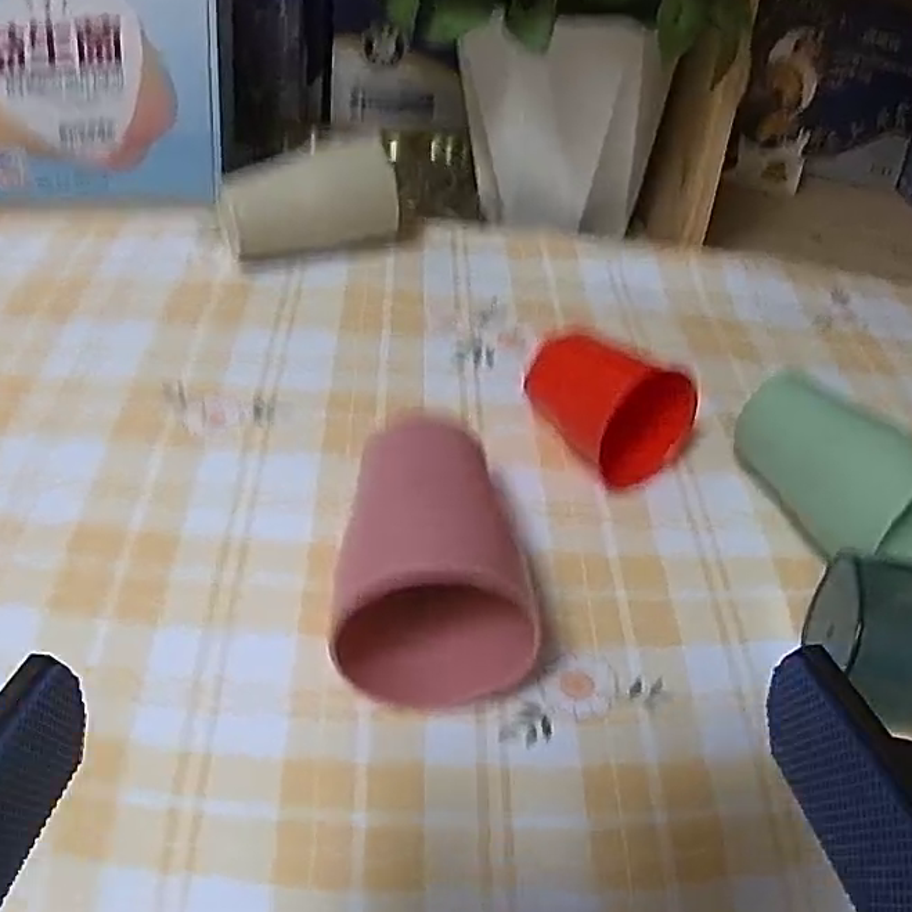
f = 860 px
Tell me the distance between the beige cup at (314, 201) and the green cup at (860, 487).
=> roughly 0.36 meters
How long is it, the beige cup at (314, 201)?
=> roughly 0.11 meters
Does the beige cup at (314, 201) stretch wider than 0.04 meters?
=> yes
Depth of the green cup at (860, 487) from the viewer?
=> roughly 0.34 meters
